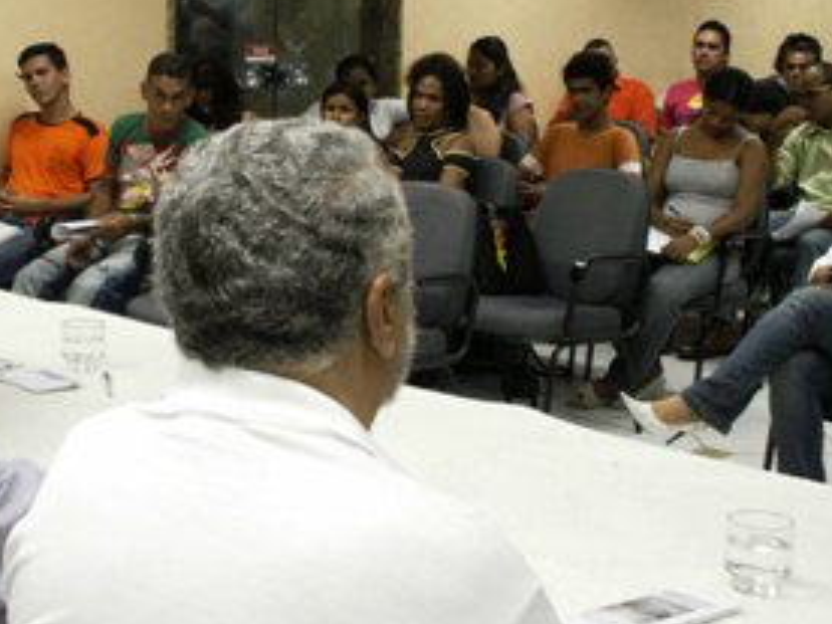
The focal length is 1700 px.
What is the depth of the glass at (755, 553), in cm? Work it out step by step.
Edges: (759, 509), (759, 597)
True span ~ 10.3 cm
Span in the image = 597 - 509 = 88 px
Depth = focal length * true span / span in the image = 1700 * 10.3 / 88 = 199.0 cm
